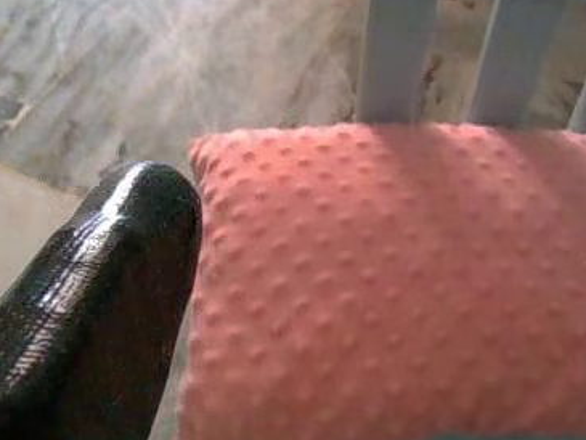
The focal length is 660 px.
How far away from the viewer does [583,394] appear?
37.2 cm

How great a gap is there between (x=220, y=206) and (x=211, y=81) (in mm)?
533

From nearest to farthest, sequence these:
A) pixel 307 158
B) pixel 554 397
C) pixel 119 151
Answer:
pixel 554 397, pixel 307 158, pixel 119 151

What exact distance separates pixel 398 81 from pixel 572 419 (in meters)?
0.250

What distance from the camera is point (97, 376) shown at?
7.1 centimetres

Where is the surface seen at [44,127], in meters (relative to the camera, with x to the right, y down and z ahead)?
(-0.330, -0.126, 0.897)

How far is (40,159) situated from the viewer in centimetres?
87.4

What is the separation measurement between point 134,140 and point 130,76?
113 mm

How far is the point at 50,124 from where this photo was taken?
90.0cm

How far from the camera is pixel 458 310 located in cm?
38.1

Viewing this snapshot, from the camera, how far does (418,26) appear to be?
43.0 cm

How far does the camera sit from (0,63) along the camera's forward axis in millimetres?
947

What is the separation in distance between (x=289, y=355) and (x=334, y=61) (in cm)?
65.7

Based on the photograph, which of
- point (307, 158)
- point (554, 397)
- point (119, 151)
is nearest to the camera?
point (554, 397)

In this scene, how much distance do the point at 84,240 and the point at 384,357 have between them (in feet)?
1.046

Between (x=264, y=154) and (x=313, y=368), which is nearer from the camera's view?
(x=313, y=368)

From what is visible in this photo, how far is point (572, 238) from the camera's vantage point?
0.400m

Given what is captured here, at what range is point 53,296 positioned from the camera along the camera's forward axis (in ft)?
0.228

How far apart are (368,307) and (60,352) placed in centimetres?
33.1

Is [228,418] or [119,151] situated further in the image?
[119,151]

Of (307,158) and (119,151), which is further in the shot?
(119,151)

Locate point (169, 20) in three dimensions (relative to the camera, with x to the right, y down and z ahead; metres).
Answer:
(-0.188, -0.307, 0.992)

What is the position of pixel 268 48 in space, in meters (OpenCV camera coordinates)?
(-0.036, -0.259, 0.967)
